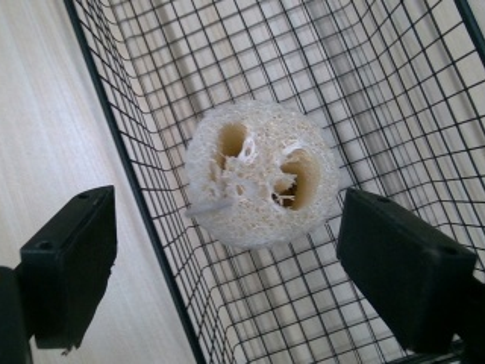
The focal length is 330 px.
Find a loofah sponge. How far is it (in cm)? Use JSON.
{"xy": [261, 163], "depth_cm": 12.9}
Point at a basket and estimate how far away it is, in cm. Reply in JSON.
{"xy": [379, 64], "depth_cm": 19.6}
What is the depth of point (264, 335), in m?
0.20
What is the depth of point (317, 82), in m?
0.20
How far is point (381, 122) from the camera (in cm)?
19.9
